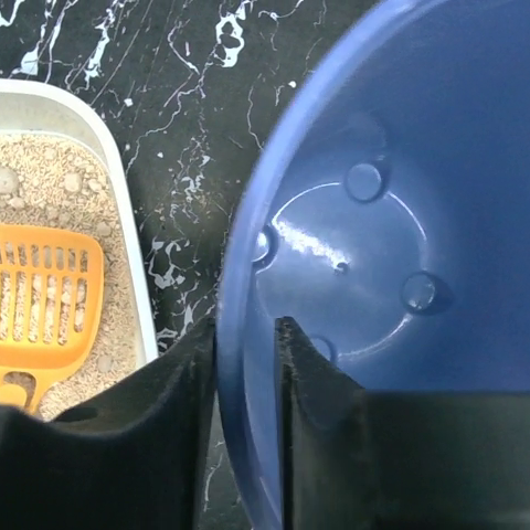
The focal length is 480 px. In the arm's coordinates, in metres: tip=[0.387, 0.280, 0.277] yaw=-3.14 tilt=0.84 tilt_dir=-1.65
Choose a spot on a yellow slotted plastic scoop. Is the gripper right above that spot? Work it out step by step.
Yellow slotted plastic scoop: at (22, 292)
Spot straight below the gripper: (244, 326)
Gap right in the picture ≈ -0.157 m
Gap up in the picture ≈ -0.007 m (as if seen from straight overhead; perspective puts the point's pixel above the landing spot)
Picture right, in the arm's axes = (cos(yaw), sin(yaw)) = (cos(-3.14), sin(-3.14)) = (-1.000, -0.002)
Picture up, in the arm's axes = (-sin(yaw), cos(yaw)) = (0.002, -1.000)
Move = gap right × picture right + gap up × picture up = -0.157 × (-1.000, -0.002) + (-0.007) × (0.002, -1.000) = (0.157, 0.007) m
New position = tip + move = (0.387, 0.280) + (0.157, 0.007) = (0.544, 0.287) m
Length of the move = √(0.157² + 0.007²) = 0.157 m
Lined up (within 0.02 m)? 0.157 ≥ 0.02, so no
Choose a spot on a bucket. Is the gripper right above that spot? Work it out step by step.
Bucket: at (484, 225)
Spot straight below the gripper: (244, 326)
Gap right in the picture ≈ 0.125 m
Gap up in the picture ≈ 0.037 m
Picture right, in the arm's axes = (cos(yaw), sin(yaw)) = (cos(-3.14), sin(-3.14)) = (-1.000, -0.002)
Picture up, in the arm's axes = (-sin(yaw), cos(yaw)) = (0.002, -1.000)
Move = gap right × picture right + gap up × picture up = 0.125 × (-1.000, -0.002) + 0.037 × (0.002, -1.000) = (-0.125, -0.037) m
New position = tip + move = (0.387, 0.280) + (-0.125, -0.037) = (0.262, 0.243) m
Length of the move = √((-0.125)² + (-0.037)²) = 0.130 m
Lined up (within 0.02 m)? 0.130 ≥ 0.02, so no
